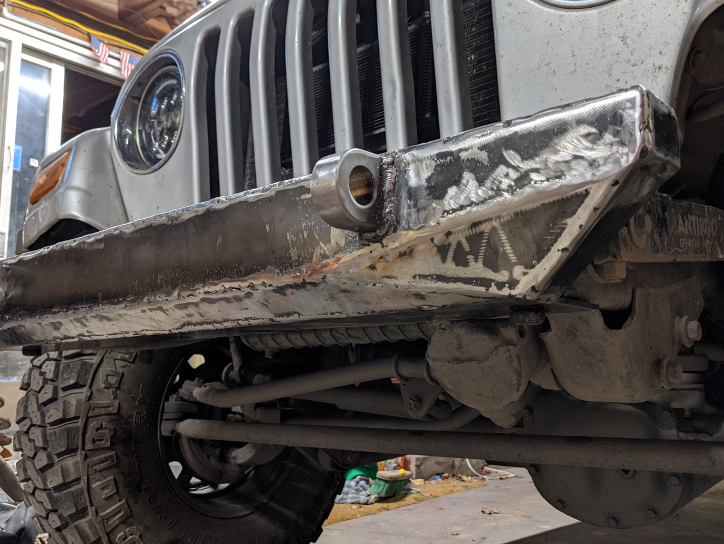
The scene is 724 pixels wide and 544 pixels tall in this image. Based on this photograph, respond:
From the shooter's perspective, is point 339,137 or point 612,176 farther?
point 339,137

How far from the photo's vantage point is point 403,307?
99 cm

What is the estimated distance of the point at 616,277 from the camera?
1.05 metres

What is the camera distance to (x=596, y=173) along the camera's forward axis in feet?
2.55

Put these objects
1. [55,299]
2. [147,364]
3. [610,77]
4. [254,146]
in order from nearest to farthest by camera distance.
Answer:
[610,77], [55,299], [254,146], [147,364]

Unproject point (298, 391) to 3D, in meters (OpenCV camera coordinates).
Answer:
(-0.16, 0.31, 1.77)

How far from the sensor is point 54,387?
1991 millimetres

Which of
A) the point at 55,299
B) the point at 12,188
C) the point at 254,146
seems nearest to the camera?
the point at 55,299

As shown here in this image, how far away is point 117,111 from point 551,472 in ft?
5.57

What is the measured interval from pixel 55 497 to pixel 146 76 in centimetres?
124

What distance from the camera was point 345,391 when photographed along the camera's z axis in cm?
193

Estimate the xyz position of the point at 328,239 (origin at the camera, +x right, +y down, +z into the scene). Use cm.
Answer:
(-5, -5, 97)

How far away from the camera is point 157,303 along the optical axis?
1207mm

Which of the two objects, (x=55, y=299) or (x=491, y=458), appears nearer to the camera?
(x=55, y=299)

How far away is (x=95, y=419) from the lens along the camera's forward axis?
1.93 m

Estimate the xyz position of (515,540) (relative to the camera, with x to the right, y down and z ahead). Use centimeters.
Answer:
(66, 115, 295)

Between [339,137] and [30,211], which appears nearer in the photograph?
[339,137]

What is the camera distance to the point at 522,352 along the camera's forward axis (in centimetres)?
126

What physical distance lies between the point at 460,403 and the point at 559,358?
0.60 m

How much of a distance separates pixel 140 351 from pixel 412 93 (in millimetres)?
1171

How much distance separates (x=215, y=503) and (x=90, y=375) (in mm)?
596

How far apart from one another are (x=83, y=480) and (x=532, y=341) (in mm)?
1317

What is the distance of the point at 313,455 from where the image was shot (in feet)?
7.58
